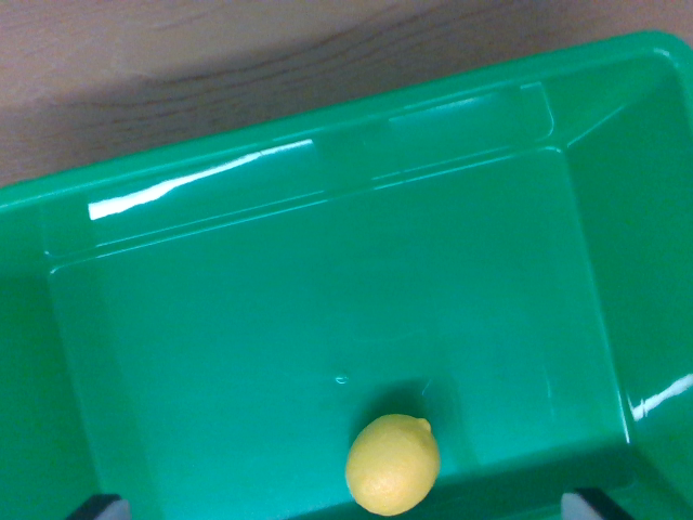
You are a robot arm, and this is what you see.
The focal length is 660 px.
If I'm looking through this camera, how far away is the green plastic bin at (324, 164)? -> Its depth is about 35 centimetres.
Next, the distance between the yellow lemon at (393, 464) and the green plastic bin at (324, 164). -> Just about 18 centimetres.
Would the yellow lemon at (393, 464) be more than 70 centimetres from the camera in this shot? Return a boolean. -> False
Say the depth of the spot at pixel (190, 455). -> 44 centimetres or so.
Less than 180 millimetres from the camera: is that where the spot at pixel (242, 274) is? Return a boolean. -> False
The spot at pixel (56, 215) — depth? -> 33 centimetres, roughly.
